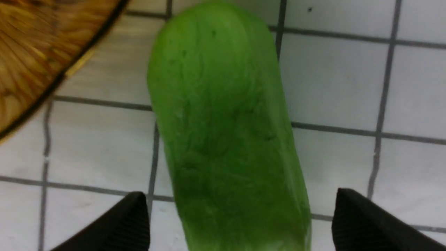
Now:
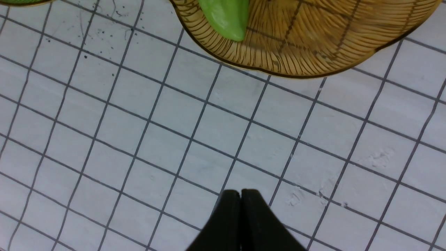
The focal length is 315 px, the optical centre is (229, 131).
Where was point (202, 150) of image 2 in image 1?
out of view
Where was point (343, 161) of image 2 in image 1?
out of view
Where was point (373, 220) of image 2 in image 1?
out of view
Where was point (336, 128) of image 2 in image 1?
hidden
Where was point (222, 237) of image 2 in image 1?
on the gripper
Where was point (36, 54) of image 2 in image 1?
out of view
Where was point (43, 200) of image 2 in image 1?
out of view
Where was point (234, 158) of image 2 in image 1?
out of view
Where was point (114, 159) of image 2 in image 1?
out of view
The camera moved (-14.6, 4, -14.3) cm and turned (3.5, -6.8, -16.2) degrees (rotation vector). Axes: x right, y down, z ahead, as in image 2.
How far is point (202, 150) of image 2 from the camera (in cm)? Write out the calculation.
Match in image 1: out of view, so can't triangulate
Depth ≈ 31.3 cm
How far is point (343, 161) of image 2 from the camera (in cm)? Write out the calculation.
Match in image 1: out of view, so can't triangulate
Depth ≈ 29.2 cm
